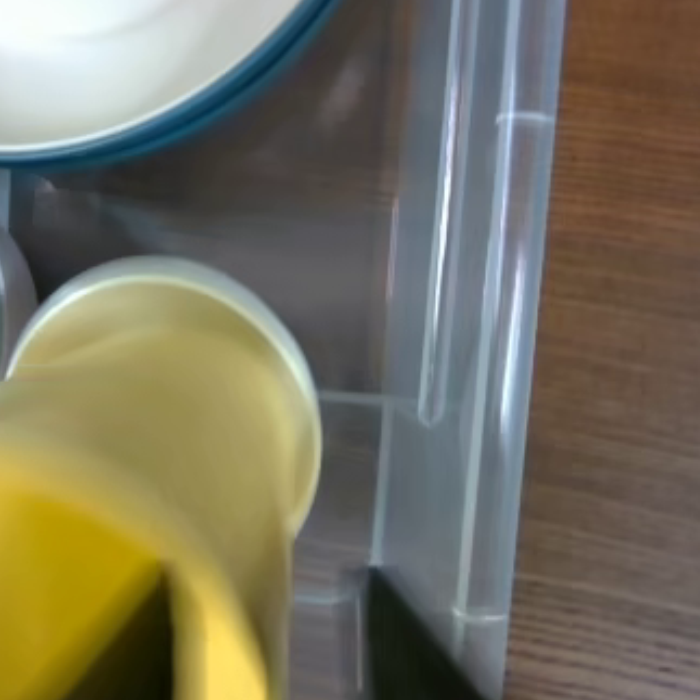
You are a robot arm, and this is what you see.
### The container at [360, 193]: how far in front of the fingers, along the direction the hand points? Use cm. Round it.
17

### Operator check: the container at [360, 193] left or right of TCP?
right

